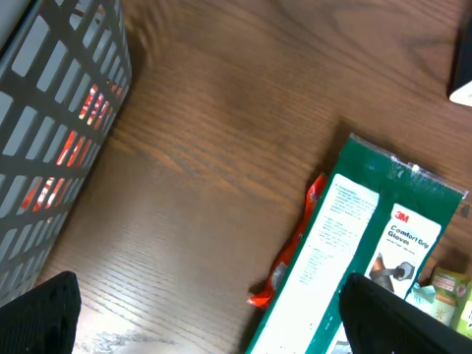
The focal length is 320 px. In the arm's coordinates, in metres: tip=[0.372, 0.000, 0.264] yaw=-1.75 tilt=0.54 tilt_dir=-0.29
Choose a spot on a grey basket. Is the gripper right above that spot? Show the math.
Grey basket: at (0, 147)
Going straight down, the gripper lands at: (189, 226)
Offset right in the picture ≈ -0.091 m
Offset up in the picture ≈ 0.051 m
Picture right, in the arm's axes = (cos(yaw), sin(yaw)) = (cos(-1.75), sin(-1.75)) = (-0.178, -0.984)
Picture up, in the arm's axes = (-sin(yaw), cos(yaw)) = (0.984, -0.178)
Move = offset right × picture right + offset up × picture up = -0.091 × (-0.178, -0.984) + 0.051 × (0.984, -0.178) = (0.066, 0.080) m
Target = tip + move = (0.372, 0.000) + (0.066, 0.080) = (0.438, 0.080) m
Length of the move = √(0.066² + 0.080²) = 0.104 m
Lined up (within 0.02 m)? 0.104 ≥ 0.02, so no
